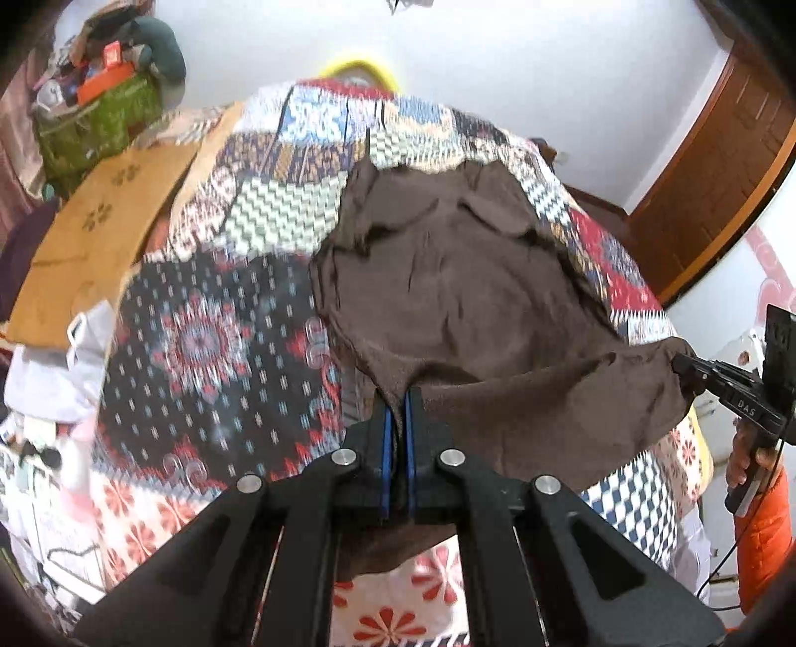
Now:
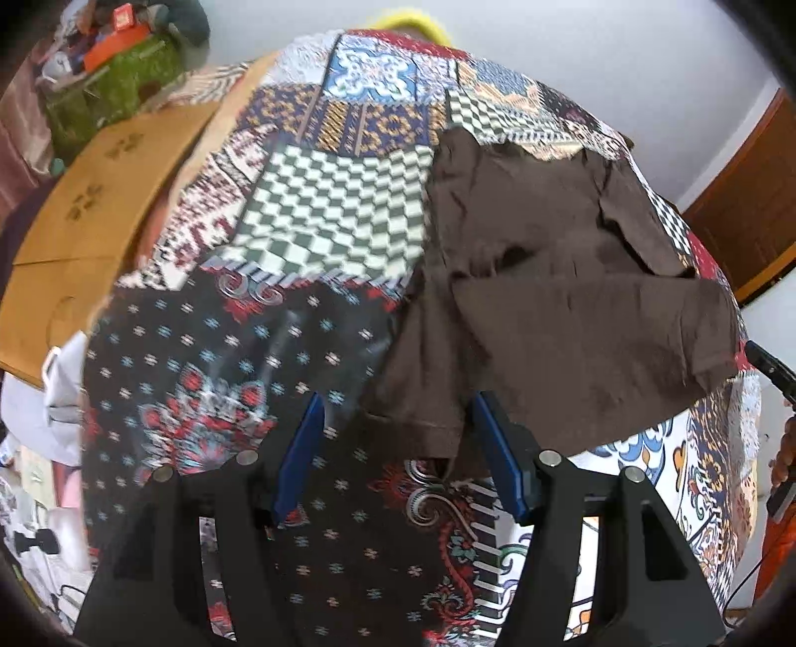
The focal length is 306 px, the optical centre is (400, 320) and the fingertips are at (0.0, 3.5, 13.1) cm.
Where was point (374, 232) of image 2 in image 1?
[305, 229]
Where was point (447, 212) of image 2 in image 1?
[348, 210]
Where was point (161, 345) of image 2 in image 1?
[178, 285]
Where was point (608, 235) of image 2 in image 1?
[463, 212]
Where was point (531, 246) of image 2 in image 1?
[399, 224]
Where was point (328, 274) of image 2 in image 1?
[274, 251]
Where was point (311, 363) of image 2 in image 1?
[261, 292]
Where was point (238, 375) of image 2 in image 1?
[220, 296]
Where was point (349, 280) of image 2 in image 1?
[286, 253]
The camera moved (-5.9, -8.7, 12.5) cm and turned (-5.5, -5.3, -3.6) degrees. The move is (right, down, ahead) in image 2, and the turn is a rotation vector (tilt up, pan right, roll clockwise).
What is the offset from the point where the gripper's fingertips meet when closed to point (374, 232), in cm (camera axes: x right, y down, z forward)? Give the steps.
Match in image 1: (305, 229)
Lens distortion: too large to triangulate
Depth: about 24.3 cm
Right of the camera: about -2.1 cm
Down from the camera: about -7.2 cm
Offset = (right, down, depth) - fingertips = (-2.1, -7.2, 24.3) - (0.0, 3.5, 13.1) = (-2.1, -10.7, 11.2) cm
Between the fingers? no
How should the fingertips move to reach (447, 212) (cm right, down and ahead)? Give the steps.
Match in image 1: (348, 210)
Lens distortion: too large to triangulate
Depth: about 20.2 cm
Right of the camera: about 3.2 cm
Down from the camera: about -7.5 cm
Offset = (right, down, depth) - fingertips = (3.2, -7.5, 20.2) - (0.0, 3.5, 13.1) = (3.2, -11.0, 7.1) cm
Between the fingers? no
